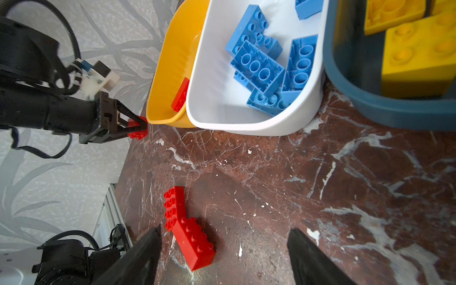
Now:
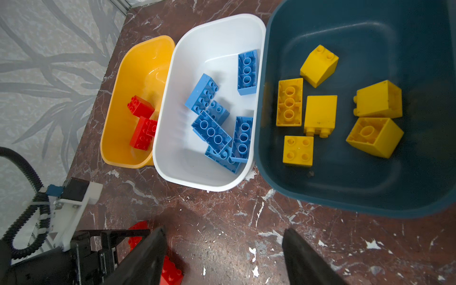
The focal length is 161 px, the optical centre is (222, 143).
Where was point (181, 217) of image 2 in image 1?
[217, 183]
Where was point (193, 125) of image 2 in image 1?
[233, 64]
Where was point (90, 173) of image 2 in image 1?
[143, 144]
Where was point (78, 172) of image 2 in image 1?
[136, 144]
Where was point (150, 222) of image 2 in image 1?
[186, 189]
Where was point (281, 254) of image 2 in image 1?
[369, 246]
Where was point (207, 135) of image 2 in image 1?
[250, 72]
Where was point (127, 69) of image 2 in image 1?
[174, 34]
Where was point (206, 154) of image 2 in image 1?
[249, 103]
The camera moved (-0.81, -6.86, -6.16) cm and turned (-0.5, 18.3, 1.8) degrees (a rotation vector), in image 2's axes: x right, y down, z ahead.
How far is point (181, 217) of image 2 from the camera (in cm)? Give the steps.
Same point in image 1: (217, 183)
Lens distortion: small, but non-square pixels can throw off triangulation
Depth ≈ 29.0 cm
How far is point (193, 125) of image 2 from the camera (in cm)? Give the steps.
Same point in image 1: (233, 64)
Lens distortion: small, but non-square pixels can throw off triangulation
Depth ≈ 25.8 cm
